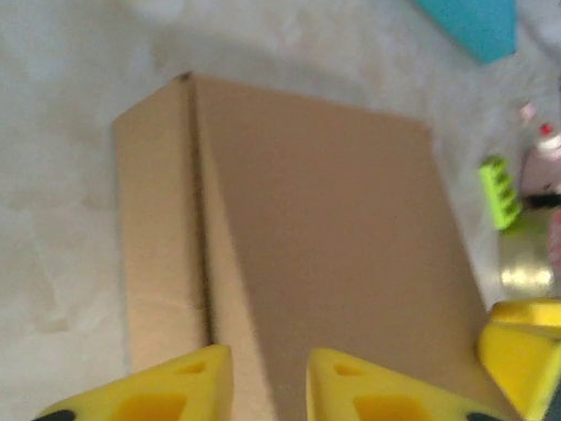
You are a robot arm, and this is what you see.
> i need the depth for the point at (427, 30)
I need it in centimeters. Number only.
35.3
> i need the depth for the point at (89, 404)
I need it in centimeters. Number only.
6.5
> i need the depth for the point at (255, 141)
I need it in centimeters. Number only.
14.2
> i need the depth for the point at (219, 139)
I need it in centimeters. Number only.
13.2
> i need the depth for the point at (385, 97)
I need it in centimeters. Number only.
29.9
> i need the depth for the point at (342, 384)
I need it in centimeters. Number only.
7.4
